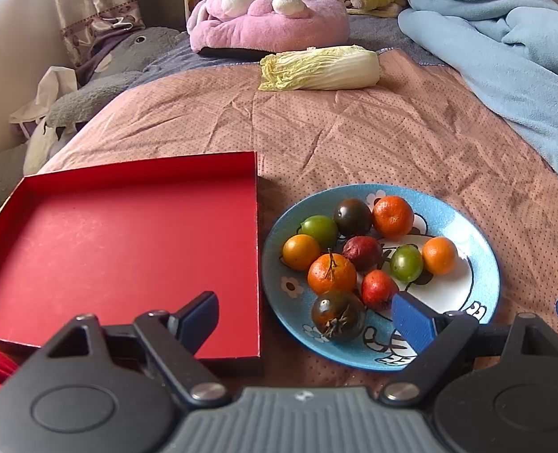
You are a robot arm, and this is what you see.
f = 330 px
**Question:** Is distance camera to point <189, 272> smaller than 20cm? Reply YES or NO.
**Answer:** NO

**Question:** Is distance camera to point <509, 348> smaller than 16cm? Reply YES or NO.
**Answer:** YES

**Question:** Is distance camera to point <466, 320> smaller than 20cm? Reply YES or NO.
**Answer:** YES

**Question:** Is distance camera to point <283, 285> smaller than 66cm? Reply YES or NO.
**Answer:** YES

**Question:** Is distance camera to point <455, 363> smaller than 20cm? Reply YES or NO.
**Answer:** YES

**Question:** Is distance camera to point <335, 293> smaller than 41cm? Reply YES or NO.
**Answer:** YES

